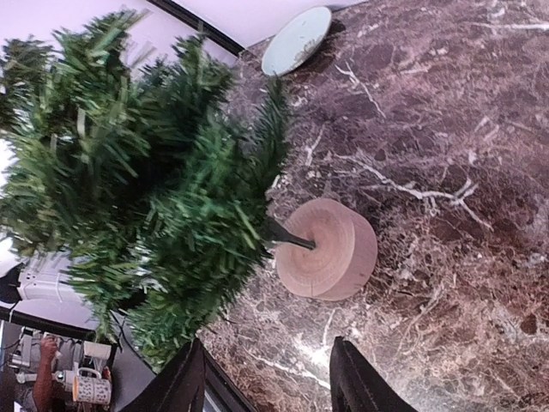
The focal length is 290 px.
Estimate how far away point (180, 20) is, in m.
0.753
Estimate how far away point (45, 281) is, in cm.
48.7
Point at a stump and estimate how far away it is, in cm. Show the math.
Position in the image: (329, 249)
Edges: (307, 297), (346, 207)
Apparent size = √((346 - 307)² + (297 - 207)²) = 98 px
Real size ≈ 10.0 cm
Distance = focal length · real size / apparent size = 290 · 10.0 / 98 = 29.6 cm
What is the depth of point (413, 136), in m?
0.305
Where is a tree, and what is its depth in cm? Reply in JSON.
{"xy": [147, 172], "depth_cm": 14.7}
